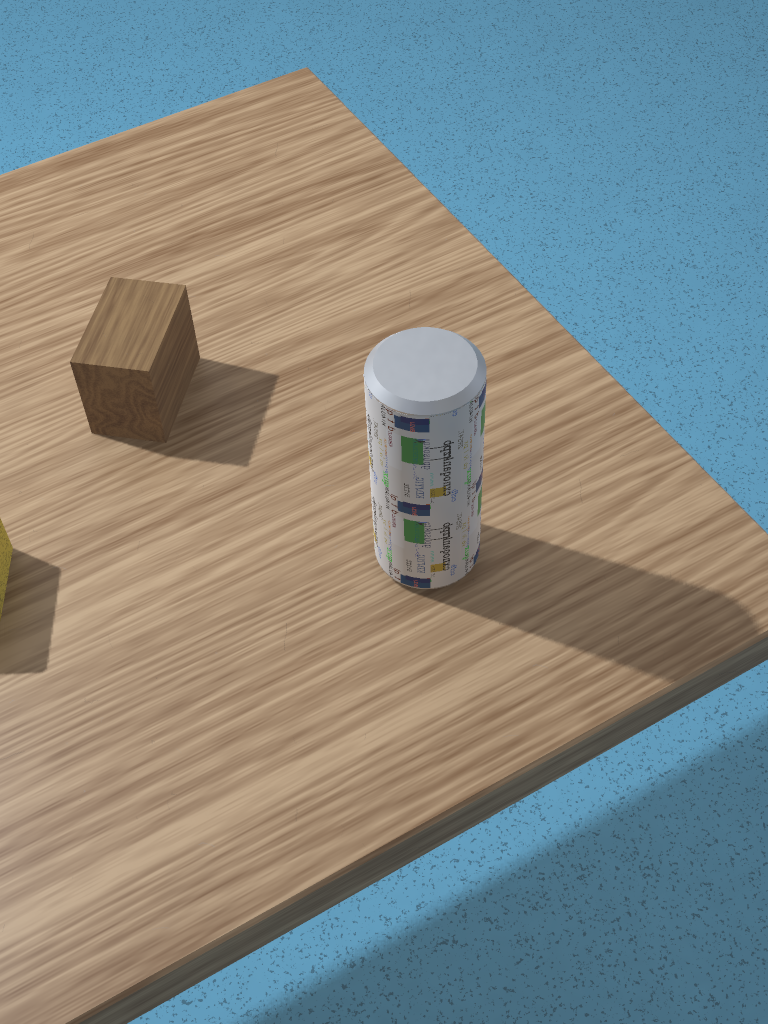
**how far apart the spot at pixel 570,309 and the spot at pixel 115,492
I need it in cm.**
126.2

**Need to know if the can seen at 426,454 is further from the camera than the block seen at 136,359. (yes/no)**
no

**How much distance separates the camera from the spot at pixel 379,511 in cm?**
61.8

**Let me check the distance from the can seen at 426,454 to the block seen at 136,359. I need it in cm.**
19.4

**Order the spot at pixel 380,499 and the spot at pixel 570,309 by distance to the camera: which is closest?**
spot at pixel 380,499

**How much farther from the viewer is the spot at pixel 243,144 than the spot at pixel 386,530 in cm?**
26.3

